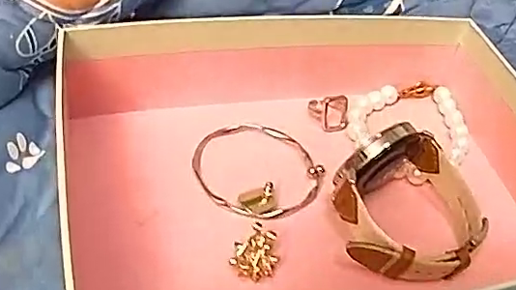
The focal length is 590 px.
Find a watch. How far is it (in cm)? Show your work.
Location: (403, 149)
Edges: (365, 142), (440, 279)
Span in pixels = sqrt((440 - 365)^2 + (279 - 142)^2) = 156 px
True span: about 6.0 cm
Depth = focal length * true span / span in pixels = 590 * 6.0 / 156 = 22.7 cm
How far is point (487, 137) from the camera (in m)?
0.292
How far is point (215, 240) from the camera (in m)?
0.224
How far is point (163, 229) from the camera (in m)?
0.221
